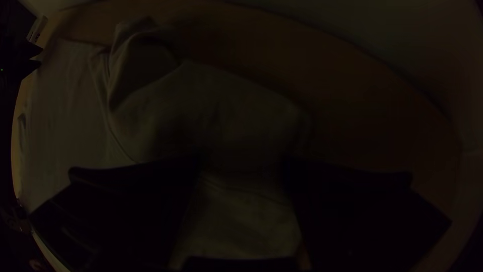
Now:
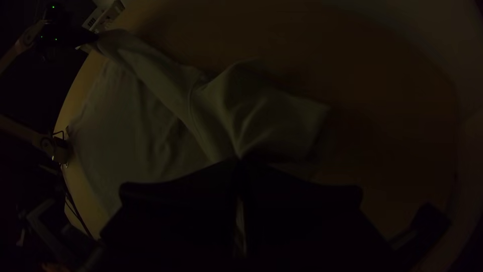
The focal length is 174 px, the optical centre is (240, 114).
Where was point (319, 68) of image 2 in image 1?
[238, 238]
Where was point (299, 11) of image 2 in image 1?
[212, 45]
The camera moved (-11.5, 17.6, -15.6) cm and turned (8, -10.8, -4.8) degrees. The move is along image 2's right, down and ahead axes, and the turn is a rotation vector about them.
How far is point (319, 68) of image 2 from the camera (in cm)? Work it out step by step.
In image 1: (238, 238)
Lens distortion: too large to triangulate
Depth ≈ 24.4 cm
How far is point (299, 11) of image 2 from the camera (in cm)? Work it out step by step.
In image 1: (212, 45)
Lens distortion: too large to triangulate
Depth ≈ 29.6 cm
